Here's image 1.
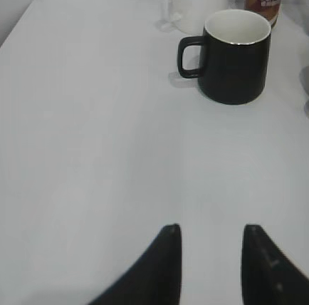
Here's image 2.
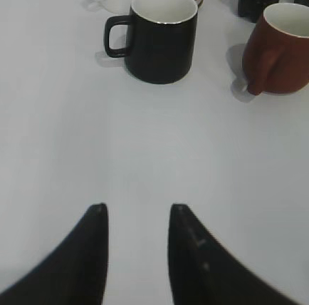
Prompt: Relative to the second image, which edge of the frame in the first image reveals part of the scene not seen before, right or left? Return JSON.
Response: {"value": "left"}

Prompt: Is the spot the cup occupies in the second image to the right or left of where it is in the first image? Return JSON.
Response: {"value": "left"}

